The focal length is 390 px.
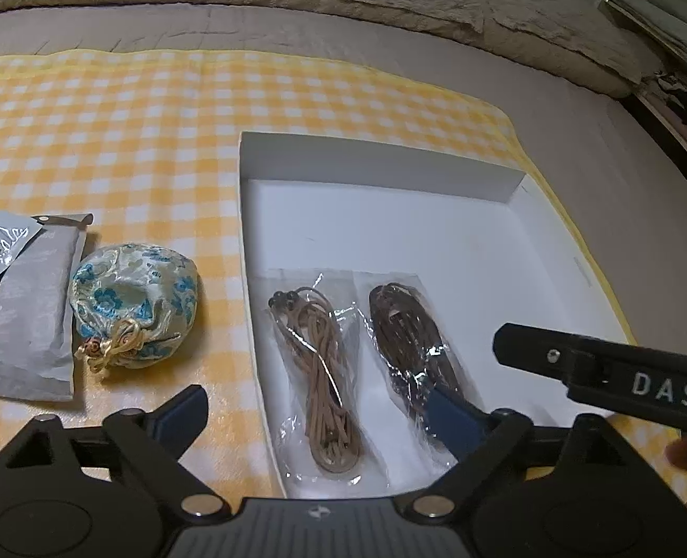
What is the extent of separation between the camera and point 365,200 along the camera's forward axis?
354 millimetres

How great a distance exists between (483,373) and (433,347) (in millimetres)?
52

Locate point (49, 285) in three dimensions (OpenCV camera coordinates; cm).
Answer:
(-18.7, 0.1, 19.9)

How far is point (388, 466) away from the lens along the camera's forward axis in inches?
8.55

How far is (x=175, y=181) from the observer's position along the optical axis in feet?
1.02

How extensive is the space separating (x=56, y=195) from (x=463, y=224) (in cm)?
38.5

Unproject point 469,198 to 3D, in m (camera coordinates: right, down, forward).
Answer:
(0.138, -0.089, 0.410)

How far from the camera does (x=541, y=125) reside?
0.65m

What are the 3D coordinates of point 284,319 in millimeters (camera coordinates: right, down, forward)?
(-38, 26, 250)

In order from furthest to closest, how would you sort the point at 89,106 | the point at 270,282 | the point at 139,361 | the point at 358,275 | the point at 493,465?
the point at 89,106, the point at 358,275, the point at 270,282, the point at 139,361, the point at 493,465

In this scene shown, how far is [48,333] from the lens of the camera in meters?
0.18

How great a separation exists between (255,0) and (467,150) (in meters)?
0.54

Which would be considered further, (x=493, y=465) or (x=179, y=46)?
(x=179, y=46)

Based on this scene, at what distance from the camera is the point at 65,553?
3.6 centimetres

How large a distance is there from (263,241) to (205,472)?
17.1 centimetres

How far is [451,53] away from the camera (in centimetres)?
74.4

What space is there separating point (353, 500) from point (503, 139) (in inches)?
23.63

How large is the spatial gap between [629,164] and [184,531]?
3.360ft

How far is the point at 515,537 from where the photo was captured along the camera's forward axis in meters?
0.05

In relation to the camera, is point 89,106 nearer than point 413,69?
Yes

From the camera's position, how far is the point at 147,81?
1.273 ft

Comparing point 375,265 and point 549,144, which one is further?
point 549,144

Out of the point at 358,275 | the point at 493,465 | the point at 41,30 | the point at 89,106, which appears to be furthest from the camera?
the point at 41,30
